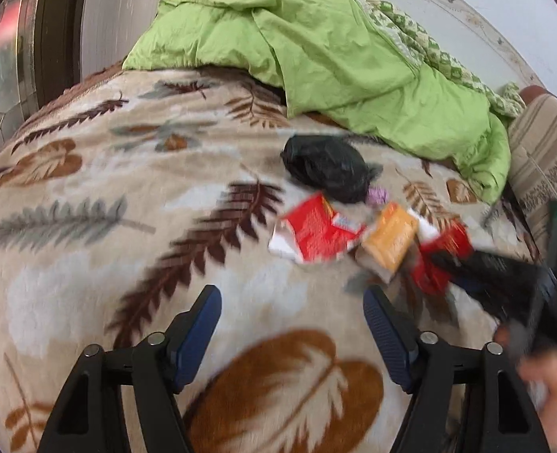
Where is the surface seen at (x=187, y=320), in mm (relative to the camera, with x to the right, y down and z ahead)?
(-38, 38, 90)

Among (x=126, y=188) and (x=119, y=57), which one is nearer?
(x=126, y=188)

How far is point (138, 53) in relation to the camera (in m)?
0.410

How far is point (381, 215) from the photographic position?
26.2 cm

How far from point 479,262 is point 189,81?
55.9cm

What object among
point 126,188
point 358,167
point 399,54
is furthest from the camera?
point 399,54

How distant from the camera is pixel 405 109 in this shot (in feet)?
1.529

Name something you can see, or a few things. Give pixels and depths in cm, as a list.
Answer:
- beige leaf-patterned blanket [95,206]: 19.1 cm
- crumpled lime-green duvet [334,51]: 37.2 cm

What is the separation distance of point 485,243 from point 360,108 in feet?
1.239

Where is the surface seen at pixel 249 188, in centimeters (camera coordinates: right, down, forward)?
(-3.2, -4.1, 26.4)

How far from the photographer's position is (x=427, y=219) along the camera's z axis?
0.330 meters

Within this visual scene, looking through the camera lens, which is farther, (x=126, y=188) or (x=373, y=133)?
(x=373, y=133)

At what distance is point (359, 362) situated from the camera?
16.4cm

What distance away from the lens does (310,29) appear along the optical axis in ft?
1.166

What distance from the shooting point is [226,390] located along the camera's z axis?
0.129m

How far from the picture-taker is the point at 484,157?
507 millimetres

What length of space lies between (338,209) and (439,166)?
43.5 centimetres

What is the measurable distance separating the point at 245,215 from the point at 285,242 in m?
0.048
